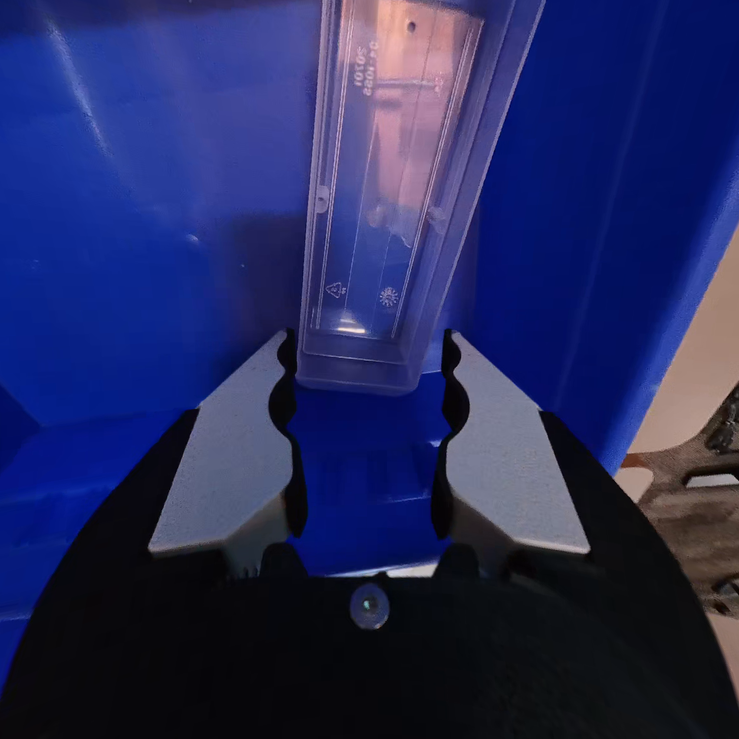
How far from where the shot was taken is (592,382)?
4.15 inches

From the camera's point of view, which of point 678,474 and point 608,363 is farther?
point 678,474

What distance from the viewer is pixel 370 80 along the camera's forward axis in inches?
4.67

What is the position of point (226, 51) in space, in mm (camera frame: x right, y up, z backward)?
(-49, 108, -116)

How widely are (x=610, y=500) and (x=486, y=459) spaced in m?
0.024

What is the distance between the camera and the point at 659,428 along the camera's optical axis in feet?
0.843

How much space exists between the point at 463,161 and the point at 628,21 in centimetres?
6.0

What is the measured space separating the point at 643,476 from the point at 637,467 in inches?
0.70

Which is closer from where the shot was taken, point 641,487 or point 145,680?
point 145,680

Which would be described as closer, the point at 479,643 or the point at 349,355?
the point at 479,643

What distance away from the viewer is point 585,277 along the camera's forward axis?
3.89 inches

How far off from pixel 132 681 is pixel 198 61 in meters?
0.164

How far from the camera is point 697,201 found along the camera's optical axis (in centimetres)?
6.5

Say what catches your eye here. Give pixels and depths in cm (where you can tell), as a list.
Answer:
- blue bin (133, 171): 13.6 cm
- clear plastic drawer (404, 162)

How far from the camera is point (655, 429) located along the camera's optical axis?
258mm

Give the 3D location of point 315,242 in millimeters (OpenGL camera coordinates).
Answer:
(-24, 56, -150)

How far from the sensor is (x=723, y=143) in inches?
2.34

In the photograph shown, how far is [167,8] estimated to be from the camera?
10.9cm
